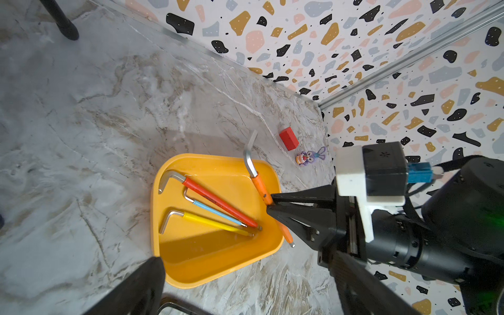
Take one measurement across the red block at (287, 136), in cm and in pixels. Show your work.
Actual span: about 6.1 cm
Opposite edges: (283, 129), (294, 148)
Apparent span = sqrt((294 - 283)^2 + (148 - 129)^2) = 22 px
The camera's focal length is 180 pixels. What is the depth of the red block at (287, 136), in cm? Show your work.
Depth = focal length * actual span / apparent span = 180 * 6.1 / 22 = 49.9 cm
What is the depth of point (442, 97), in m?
0.558
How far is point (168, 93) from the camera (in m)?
0.322
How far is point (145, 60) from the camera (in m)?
0.307
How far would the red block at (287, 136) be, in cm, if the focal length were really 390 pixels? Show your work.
Depth = focal length * actual span / apparent span = 390 * 6.1 / 22 = 108.1 cm
